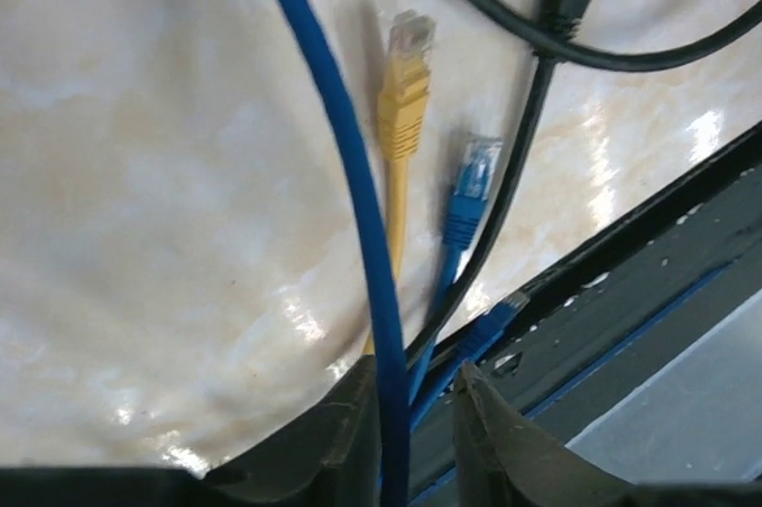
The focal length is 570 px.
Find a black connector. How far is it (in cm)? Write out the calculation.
Pixel: (556, 24)
Edges: (538, 14), (583, 14)
Size in pixels = 583 - 538 = 45 px
Actual size ≈ 1.4 cm
Depth = focal length * actual size / size in pixels = 570 * 1.4 / 45 = 17.7 cm
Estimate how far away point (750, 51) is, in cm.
25.2
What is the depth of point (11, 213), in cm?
14.0
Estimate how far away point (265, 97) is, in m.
0.156
